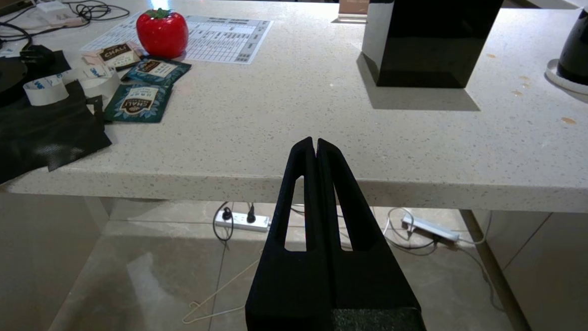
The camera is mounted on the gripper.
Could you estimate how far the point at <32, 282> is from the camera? Somewhere near 103.0 centimeters.
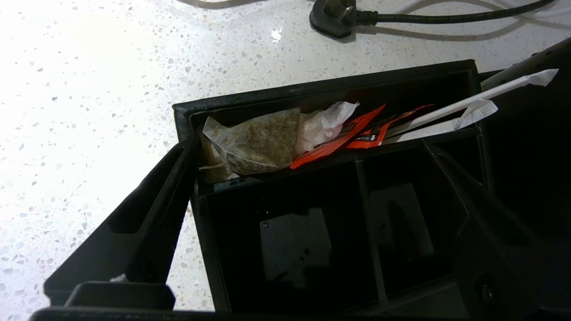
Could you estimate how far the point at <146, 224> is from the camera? Somewhere near 7.9 centimeters.
